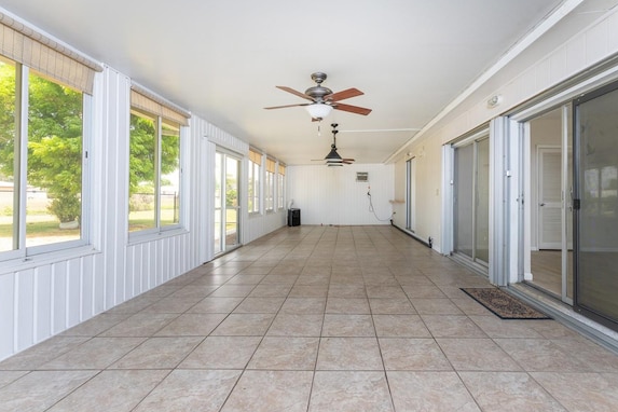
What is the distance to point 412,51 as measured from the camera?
2.94m

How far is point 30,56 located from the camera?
253 cm

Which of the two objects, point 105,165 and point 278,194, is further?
point 278,194

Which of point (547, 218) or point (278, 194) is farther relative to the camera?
point (278, 194)

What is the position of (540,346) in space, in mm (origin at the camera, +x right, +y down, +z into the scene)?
(1688, 1024, 2256)

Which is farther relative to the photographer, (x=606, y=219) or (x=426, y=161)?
(x=426, y=161)

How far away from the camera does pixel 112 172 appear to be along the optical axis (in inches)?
132

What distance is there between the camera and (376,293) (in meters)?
3.58

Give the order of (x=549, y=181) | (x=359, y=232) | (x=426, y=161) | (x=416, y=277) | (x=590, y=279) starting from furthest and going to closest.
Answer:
(x=359, y=232) > (x=426, y=161) > (x=549, y=181) > (x=416, y=277) > (x=590, y=279)

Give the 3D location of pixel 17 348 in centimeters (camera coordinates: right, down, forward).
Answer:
(-209, 103, 235)

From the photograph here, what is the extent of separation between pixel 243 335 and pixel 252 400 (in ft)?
2.82

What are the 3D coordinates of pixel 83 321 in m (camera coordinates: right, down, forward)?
(-1.99, 1.03, 2.89)

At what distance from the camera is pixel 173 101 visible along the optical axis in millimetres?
4512

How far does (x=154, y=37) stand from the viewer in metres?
2.77

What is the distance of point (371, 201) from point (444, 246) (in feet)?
21.0

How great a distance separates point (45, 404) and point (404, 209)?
9.22m

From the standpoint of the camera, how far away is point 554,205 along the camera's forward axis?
5.66m

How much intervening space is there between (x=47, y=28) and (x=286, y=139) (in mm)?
4994

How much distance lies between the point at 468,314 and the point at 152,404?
261cm

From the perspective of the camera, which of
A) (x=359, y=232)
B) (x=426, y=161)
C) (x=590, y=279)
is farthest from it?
(x=359, y=232)

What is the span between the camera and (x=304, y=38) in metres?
2.72

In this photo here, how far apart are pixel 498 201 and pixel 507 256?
0.66m

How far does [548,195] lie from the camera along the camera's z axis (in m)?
5.67
